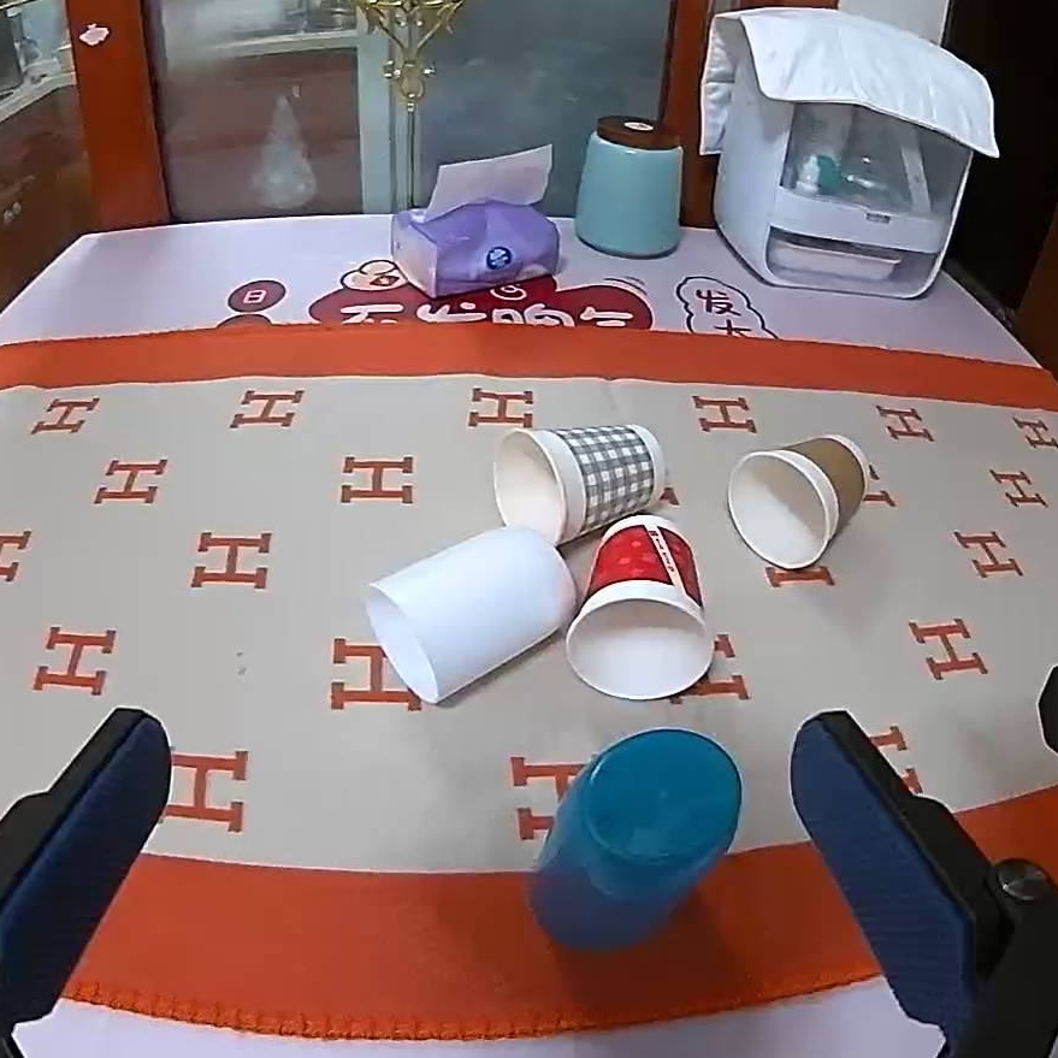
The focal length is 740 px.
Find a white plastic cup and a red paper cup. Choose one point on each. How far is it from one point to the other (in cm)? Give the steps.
White plastic cup: pixel (451, 618), depth ≈ 33.7 cm
Red paper cup: pixel (639, 639), depth ≈ 35.2 cm
Difference in the image plane ≈ 9.2 cm
Depth difference = 35.2 − 33.7 = 1.5 cm
Total distance = √(difference in the image plane² + depth difference²) = √(9.2² + 1.5²) = 9.3 cm
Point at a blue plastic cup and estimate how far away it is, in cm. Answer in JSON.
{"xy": [645, 819], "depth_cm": 22.0}
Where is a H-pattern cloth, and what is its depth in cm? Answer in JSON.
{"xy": [158, 520], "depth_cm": 44.5}
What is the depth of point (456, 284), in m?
0.646
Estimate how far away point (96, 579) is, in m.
0.407
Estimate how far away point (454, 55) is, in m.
0.717
